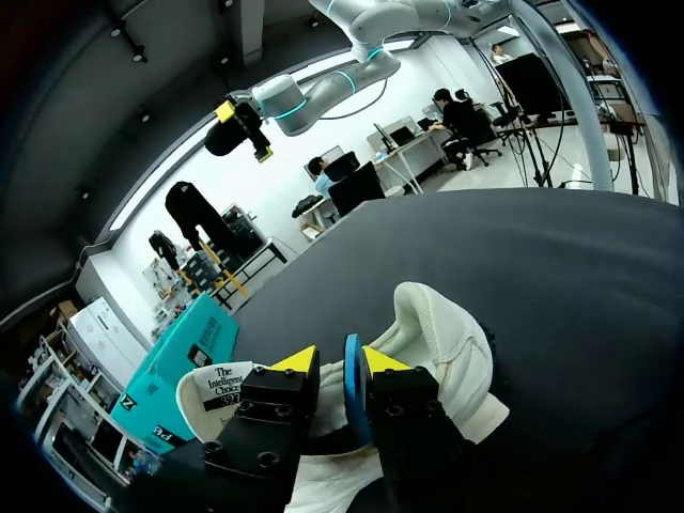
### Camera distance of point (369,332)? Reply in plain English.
From the viewpoint of this photo, point (369,332) is 0.29 m away.

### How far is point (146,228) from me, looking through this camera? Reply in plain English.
Along the camera's viewing axis, point (146,228) is 2.45 m out.

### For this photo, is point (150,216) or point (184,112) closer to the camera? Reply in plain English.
Checking point (150,216) against point (184,112), the one with less depth is point (184,112).

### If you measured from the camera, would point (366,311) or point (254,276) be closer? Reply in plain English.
Comparing point (366,311) with point (254,276), the nearer to the camera is point (366,311).

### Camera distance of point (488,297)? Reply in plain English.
The camera depth at point (488,297) is 0.20 m.

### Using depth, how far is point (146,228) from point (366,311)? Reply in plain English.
The segment joining point (146,228) and point (366,311) has a length of 3.69 m.

